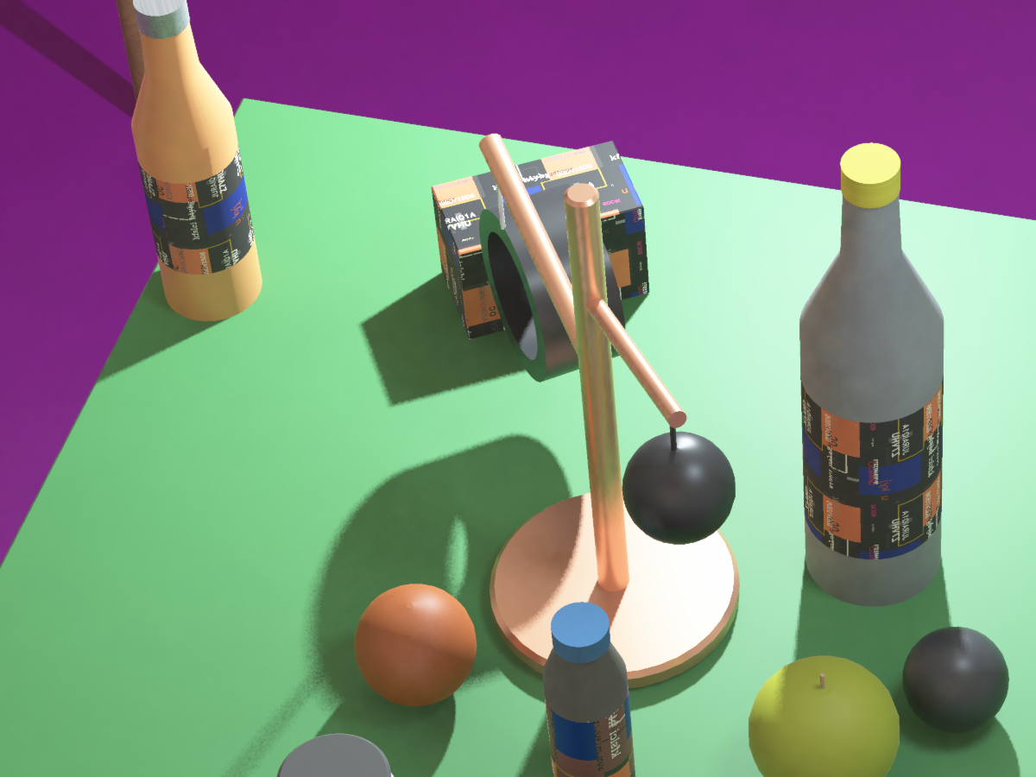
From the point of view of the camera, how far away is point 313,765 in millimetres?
1807

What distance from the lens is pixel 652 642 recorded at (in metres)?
2.026

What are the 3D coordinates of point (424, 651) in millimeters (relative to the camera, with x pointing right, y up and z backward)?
(-50, -141, -1979)

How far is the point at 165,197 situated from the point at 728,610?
1.384 feet

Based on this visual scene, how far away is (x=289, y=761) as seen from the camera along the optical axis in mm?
1810

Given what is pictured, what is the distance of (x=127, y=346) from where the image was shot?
7.327 ft

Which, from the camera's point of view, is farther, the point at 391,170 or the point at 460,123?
the point at 460,123

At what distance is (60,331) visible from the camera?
3.162m

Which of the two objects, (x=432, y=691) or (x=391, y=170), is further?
(x=391, y=170)

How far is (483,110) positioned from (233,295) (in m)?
1.109

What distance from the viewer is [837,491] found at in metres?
1.990

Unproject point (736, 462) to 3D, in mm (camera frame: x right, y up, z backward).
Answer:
(126, -43, -2132)

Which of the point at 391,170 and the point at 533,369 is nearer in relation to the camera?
the point at 533,369

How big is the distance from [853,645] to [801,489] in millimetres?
119

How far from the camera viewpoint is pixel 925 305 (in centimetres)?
191.9

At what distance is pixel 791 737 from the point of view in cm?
191.2

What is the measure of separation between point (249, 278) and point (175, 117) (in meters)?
0.141
